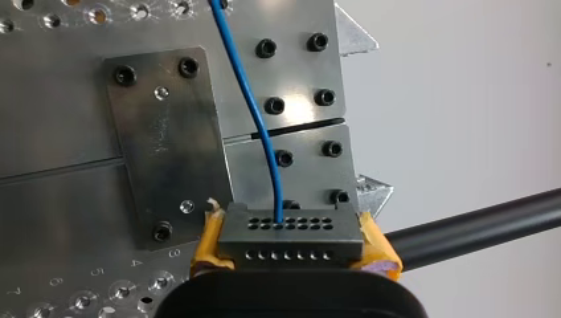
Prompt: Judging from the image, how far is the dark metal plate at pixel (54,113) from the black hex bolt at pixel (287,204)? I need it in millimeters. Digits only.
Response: 127

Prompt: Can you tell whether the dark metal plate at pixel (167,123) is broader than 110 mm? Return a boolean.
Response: false

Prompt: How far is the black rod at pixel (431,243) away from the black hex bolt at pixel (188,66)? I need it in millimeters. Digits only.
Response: 211

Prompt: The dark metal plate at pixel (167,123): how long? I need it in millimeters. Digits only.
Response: 96

